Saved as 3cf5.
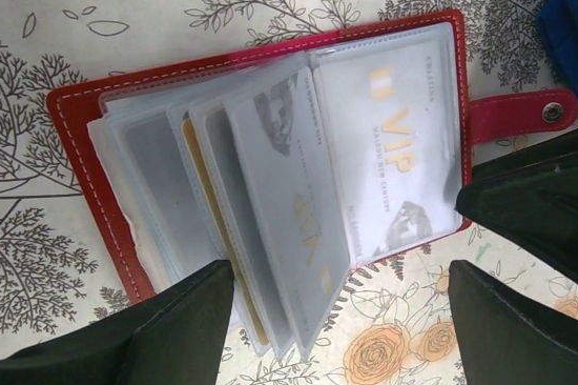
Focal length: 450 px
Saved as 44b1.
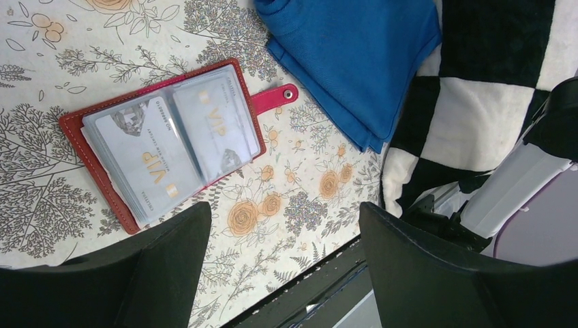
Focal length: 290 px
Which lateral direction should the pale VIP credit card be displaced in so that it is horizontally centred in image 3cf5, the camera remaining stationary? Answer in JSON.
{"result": "left"}
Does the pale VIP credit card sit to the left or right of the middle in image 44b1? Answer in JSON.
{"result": "left"}
